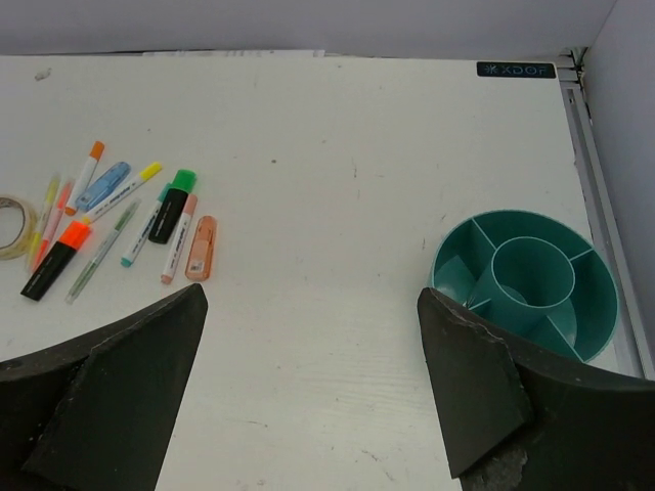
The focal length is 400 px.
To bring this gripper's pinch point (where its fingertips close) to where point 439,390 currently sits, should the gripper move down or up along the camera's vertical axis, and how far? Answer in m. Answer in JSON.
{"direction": "down", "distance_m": 0.027}

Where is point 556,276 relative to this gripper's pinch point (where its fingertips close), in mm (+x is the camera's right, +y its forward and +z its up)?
(197, 182, -4)

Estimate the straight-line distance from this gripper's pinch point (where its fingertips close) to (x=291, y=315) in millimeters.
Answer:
294

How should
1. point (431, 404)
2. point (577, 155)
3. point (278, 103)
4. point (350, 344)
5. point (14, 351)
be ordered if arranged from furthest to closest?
1. point (278, 103)
2. point (577, 155)
3. point (14, 351)
4. point (350, 344)
5. point (431, 404)

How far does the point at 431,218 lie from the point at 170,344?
40.6cm

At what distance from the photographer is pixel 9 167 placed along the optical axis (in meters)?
0.581

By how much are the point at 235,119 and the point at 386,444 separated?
0.472 meters

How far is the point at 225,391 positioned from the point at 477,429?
0.355m

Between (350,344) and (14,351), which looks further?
(14,351)

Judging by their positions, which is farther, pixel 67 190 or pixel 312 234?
pixel 67 190

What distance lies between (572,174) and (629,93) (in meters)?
0.125

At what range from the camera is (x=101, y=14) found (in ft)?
2.173

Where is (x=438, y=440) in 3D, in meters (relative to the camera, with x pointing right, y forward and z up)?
(0.102, 0.367, -0.174)

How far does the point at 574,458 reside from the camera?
6.1 cm

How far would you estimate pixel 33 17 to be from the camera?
26.79 inches

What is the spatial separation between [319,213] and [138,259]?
0.751 ft

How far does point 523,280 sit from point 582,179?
0.731 ft

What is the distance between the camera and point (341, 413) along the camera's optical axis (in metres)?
0.385

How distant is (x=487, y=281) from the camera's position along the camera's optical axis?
32.6 centimetres

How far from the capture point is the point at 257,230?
0.492 meters

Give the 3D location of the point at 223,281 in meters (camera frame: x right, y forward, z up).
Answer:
(-0.121, 0.464, -0.035)

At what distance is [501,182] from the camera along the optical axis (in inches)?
19.52

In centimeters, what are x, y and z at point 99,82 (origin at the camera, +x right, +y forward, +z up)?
(-37.8, 65.6, 28.0)

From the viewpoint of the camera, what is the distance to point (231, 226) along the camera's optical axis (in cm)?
49.9

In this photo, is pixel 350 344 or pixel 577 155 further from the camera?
pixel 577 155

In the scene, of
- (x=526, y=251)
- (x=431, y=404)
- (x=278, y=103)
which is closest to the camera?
(x=526, y=251)

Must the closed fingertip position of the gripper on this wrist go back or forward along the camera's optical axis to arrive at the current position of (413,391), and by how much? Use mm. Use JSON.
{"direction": "forward", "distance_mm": 240}
